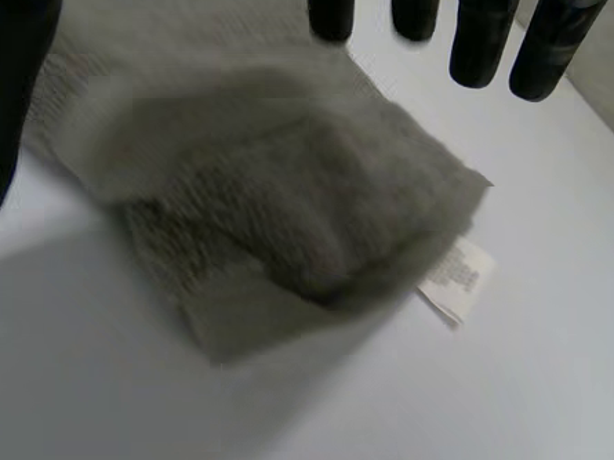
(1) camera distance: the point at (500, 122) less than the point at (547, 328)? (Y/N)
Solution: N
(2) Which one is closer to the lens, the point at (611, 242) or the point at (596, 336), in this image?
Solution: the point at (596, 336)
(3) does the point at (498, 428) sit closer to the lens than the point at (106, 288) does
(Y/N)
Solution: N
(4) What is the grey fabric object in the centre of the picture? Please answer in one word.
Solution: Towel
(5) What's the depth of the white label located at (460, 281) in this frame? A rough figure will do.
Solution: 12 in
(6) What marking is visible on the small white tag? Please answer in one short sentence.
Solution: The tag bears several lines of faint, blurry print.
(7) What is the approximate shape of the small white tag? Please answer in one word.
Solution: Rectangular
